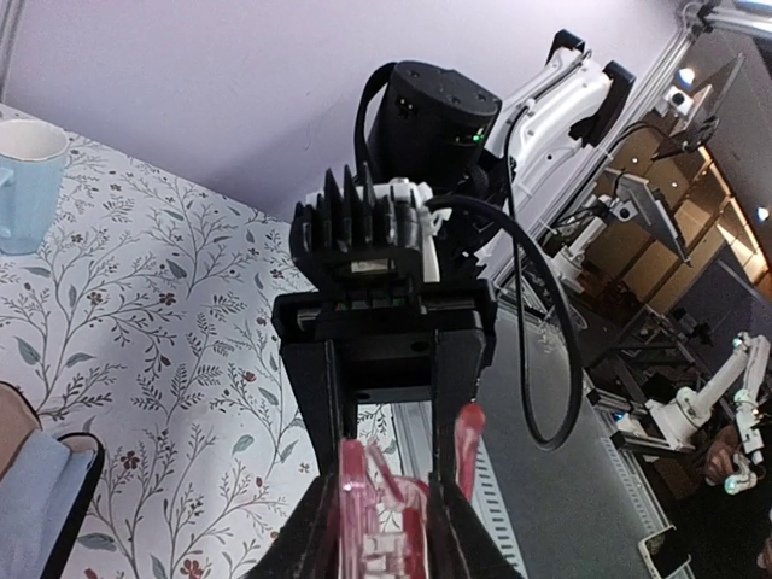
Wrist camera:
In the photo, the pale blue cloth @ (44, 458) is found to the left of the gripper.
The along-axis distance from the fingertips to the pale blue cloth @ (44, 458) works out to 5 centimetres.
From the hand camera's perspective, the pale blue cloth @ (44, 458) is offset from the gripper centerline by 9 centimetres down.
